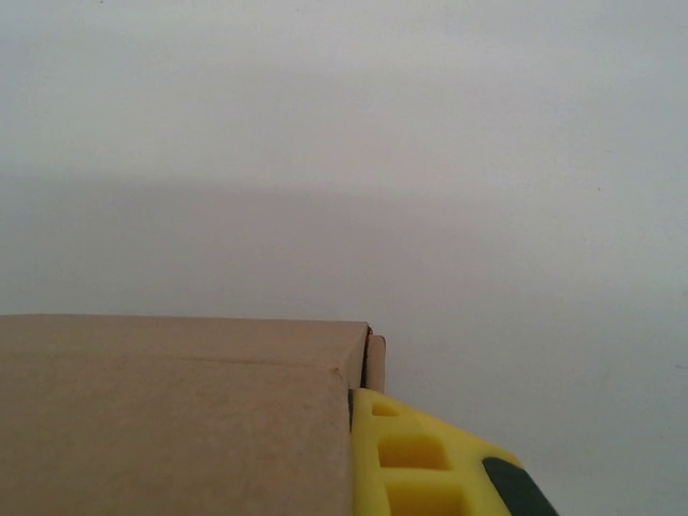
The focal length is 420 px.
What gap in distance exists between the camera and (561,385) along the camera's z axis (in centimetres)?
16.9

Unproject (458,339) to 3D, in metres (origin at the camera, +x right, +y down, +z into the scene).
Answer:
(0.048, 0.035, 0.179)

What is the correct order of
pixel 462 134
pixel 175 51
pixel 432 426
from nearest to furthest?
pixel 432 426 < pixel 462 134 < pixel 175 51

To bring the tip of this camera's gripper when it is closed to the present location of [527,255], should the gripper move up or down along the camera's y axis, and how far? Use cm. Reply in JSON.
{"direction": "up", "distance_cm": 3.7}

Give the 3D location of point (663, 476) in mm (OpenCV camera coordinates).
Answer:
(117, 81, 154)

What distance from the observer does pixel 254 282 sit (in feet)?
0.649

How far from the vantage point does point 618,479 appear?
0.154 m

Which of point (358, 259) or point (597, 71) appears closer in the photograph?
point (358, 259)

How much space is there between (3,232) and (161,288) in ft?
0.329

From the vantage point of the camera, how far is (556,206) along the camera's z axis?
0.199 metres

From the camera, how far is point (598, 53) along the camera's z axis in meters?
0.233

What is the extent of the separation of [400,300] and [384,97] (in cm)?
11.8

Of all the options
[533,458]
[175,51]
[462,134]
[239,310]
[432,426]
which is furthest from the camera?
[175,51]

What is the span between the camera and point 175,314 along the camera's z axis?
19.5 centimetres

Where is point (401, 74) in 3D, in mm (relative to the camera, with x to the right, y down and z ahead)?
(31, -104, 239)

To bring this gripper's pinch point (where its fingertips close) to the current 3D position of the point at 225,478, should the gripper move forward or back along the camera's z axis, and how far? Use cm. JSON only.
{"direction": "back", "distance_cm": 3.5}

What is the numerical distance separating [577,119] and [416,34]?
105 mm

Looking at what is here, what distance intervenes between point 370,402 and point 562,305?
131mm

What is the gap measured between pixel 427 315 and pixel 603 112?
0.146 metres

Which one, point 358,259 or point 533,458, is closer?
point 533,458

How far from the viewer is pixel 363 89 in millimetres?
237

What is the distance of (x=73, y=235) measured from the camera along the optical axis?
0.217 meters

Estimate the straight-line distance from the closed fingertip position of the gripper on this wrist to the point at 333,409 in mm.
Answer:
16

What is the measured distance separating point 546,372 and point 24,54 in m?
0.362

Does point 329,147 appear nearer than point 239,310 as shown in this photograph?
No

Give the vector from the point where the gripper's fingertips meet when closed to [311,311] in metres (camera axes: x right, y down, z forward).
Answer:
(-0.017, -0.011, 0.096)

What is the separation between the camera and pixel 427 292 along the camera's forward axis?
0.188 m
